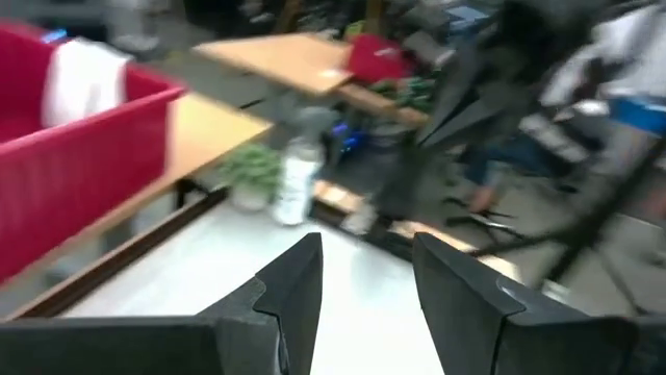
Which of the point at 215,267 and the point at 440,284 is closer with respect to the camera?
the point at 440,284

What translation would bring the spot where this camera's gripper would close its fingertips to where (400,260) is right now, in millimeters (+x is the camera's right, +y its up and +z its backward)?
(139, -144, -676)

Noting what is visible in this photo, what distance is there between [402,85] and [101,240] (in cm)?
183.0

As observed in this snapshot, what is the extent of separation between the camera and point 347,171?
2.606 metres

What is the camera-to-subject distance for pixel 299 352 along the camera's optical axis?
73 mm

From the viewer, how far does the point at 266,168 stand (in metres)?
0.727

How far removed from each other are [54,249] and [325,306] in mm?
445

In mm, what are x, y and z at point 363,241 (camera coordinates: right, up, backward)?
(66, -120, -807)

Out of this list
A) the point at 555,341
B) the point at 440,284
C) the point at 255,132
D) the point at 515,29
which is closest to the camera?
the point at 555,341

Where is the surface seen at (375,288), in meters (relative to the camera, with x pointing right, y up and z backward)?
(0.080, -0.197, -0.686)

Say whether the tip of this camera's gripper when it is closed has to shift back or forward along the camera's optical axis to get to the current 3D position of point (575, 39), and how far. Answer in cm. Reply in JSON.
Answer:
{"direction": "forward", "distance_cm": 12.0}

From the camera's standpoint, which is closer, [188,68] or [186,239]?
[186,239]

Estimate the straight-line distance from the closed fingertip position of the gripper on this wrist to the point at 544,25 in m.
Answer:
0.228

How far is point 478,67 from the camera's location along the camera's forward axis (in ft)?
0.865

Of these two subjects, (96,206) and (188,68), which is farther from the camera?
(188,68)

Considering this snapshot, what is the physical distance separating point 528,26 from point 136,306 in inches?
23.67

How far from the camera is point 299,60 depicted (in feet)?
6.815

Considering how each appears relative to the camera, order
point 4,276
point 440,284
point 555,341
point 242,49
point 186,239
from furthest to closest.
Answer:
1. point 242,49
2. point 186,239
3. point 4,276
4. point 440,284
5. point 555,341

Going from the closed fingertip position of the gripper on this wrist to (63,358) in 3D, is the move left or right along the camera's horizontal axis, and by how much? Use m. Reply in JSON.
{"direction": "left", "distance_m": 0.040}

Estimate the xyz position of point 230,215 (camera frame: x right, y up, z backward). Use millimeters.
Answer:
(-239, -55, -763)

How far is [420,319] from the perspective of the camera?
2.122ft

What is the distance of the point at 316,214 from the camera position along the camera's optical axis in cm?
83.1

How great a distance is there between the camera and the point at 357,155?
2.905 m

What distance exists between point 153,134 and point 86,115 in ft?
0.475

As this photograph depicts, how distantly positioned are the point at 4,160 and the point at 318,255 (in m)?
0.493

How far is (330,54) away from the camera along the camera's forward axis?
8.297ft

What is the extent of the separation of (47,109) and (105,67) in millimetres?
191
